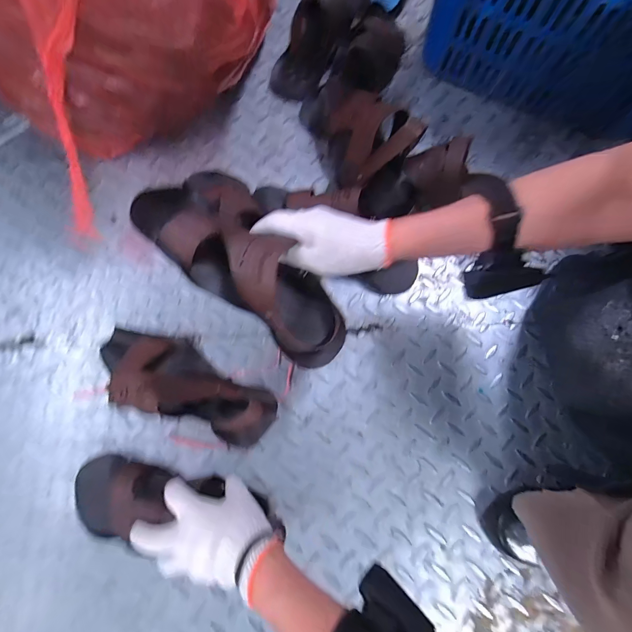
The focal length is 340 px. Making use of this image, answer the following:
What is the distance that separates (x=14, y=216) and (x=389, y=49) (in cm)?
71.0

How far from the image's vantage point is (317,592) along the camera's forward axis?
30.8 cm

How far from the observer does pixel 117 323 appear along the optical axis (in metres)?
0.49

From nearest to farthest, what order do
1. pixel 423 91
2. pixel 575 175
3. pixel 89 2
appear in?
pixel 575 175
pixel 89 2
pixel 423 91

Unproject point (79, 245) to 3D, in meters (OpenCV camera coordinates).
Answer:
(-0.371, -0.110, 0.526)

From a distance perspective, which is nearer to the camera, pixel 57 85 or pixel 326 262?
pixel 326 262

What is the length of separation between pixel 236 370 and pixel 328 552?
0.861 feet

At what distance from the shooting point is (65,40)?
1.219ft

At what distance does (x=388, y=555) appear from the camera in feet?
1.41

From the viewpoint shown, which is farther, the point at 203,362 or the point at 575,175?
the point at 203,362

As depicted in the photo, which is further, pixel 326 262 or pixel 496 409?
pixel 496 409

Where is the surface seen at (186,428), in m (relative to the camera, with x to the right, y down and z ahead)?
(-0.177, 0.155, 0.462)

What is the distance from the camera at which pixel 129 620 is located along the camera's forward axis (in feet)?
1.30

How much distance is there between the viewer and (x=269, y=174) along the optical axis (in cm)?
56.7

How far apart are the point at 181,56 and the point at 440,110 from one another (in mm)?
446

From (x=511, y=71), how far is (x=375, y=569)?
74.9 cm

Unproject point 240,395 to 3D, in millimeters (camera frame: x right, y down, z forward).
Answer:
(-102, 108, 454)

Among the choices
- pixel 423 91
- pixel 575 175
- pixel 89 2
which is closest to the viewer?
pixel 575 175

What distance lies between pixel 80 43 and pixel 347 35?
439 mm

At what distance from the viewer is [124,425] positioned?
457 millimetres

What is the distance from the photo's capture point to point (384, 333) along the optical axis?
0.50m

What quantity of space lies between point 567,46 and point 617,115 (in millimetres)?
148

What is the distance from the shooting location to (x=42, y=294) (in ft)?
1.66
